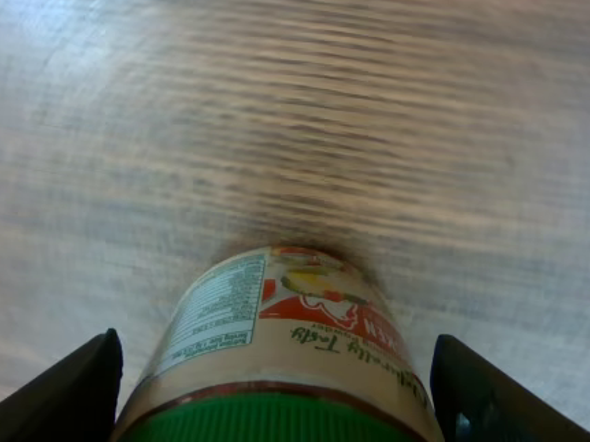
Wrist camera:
How far away from the fingertips is the green cap in cm? Use a full sentence.
The green cap is located 3.5 centimeters from the end effector's fingertips.
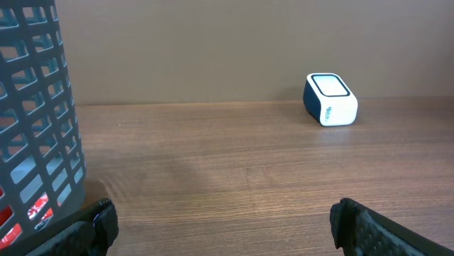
How far away from the fingertips is the grey basket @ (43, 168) in cm? Use a full sentence.
The grey basket is located 21.9 centimeters from the end effector's fingertips.
